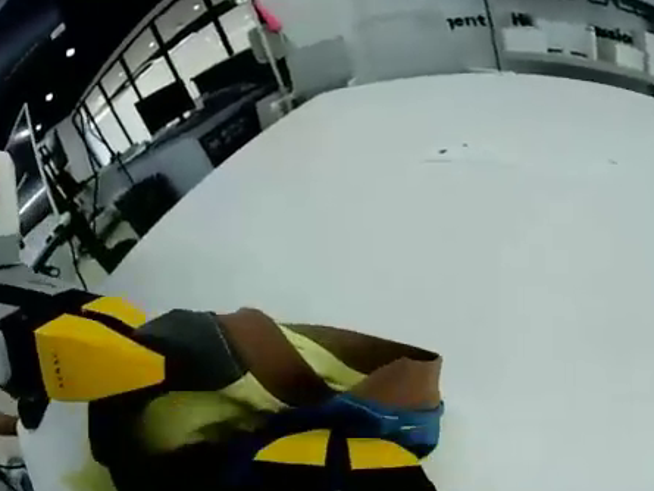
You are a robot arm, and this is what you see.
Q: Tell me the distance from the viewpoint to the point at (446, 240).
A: Roughly 24.0 centimeters
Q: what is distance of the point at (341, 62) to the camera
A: Roughly 197.4 centimeters
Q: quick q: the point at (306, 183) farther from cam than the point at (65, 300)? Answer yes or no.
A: Yes
